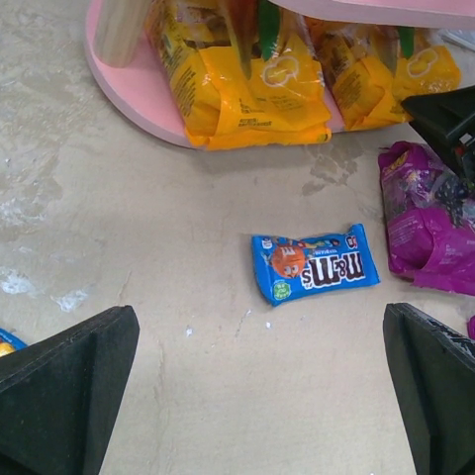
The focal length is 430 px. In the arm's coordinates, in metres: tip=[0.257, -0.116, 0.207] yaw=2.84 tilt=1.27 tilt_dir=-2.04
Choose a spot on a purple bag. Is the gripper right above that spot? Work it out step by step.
Purple bag: pixel (444, 237)
Spot straight below the gripper: (137, 367)
Error right in the image ~ 0.266 m
Error up in the image ~ 0.134 m
Image right, in the arm's axes = (cos(yaw), sin(yaw)) = (cos(2.84), sin(2.84)) = (-0.955, 0.297)
Image up, in the arm's axes = (-sin(yaw), cos(yaw)) = (-0.297, -0.955)
Move = error right * image right + error up * image up = 0.266 * (-0.955, 0.297) + 0.134 * (-0.297, -0.955) = (-0.294, -0.049) m
New position = tip + move = (0.257, -0.116) + (-0.294, -0.049) = (-0.037, -0.165) m
Length of the move = sqrt((-0.294)**2 + (-0.049)**2) = 0.298 m
Lined up (within 0.02 m)? 0.298 >= 0.02, so no
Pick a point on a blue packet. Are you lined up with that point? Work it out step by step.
Blue packet: pixel (310, 266)
Spot straight below the gripper: (137, 367)
Error right in the image ~ 0.135 m
Error up in the image ~ 0.094 m
Image right, in the arm's axes = (cos(yaw), sin(yaw)) = (cos(2.84), sin(2.84)) = (-0.955, 0.297)
Image up, in the arm's axes = (-sin(yaw), cos(yaw)) = (-0.297, -0.955)
Move = error right * image right + error up * image up = 0.135 * (-0.955, 0.297) + 0.094 * (-0.297, -0.955) = (-0.157, -0.050) m
New position = tip + move = (0.257, -0.116) + (-0.157, -0.050) = (0.100, -0.166) m
Length of the move = sqrt((-0.157)**2 + (-0.050)**2) = 0.165 m
Lined up (within 0.02 m)? 0.165 >= 0.02, so no
